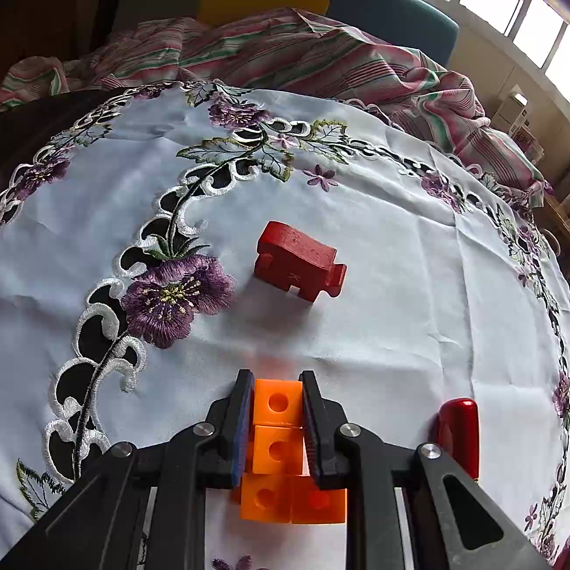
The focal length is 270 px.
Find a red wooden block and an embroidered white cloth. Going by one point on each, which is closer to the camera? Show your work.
Red wooden block: pixel (291, 258), depth ≈ 12.5 cm
Embroidered white cloth: pixel (454, 301), depth ≈ 17.1 cm
Comparison: 12.5 < 17.1
Answer: red wooden block
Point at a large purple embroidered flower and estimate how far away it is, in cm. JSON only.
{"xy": [162, 301], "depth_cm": 13.0}
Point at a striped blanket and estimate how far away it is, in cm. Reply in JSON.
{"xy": [451, 117], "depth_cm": 26.1}
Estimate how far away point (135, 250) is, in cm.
13.9
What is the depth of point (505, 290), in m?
0.194
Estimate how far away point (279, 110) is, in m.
0.240
